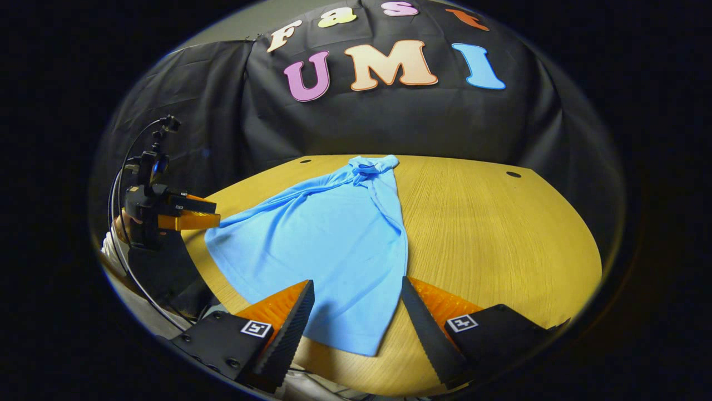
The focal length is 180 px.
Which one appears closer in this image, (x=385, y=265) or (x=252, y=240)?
(x=385, y=265)

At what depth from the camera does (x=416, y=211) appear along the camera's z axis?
11.60 inches

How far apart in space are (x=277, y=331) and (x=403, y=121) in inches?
30.00

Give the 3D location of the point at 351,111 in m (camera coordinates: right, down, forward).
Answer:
(-0.025, -0.468, 0.684)

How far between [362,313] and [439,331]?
0.318 feet

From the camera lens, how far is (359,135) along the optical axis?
0.741 meters

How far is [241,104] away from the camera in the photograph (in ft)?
2.428

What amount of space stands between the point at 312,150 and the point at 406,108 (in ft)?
1.724

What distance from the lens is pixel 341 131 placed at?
758 millimetres

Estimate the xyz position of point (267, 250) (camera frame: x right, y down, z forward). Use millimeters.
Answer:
(-134, 77, 235)

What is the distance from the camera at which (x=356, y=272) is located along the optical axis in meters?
0.192

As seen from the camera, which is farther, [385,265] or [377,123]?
[377,123]

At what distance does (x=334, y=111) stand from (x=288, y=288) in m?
0.814

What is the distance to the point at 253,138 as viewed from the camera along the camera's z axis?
884 mm

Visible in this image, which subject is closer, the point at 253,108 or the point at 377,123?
the point at 377,123

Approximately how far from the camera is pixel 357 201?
35.2 centimetres

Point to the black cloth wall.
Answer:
(389, 122)

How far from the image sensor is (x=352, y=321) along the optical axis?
0.133 m
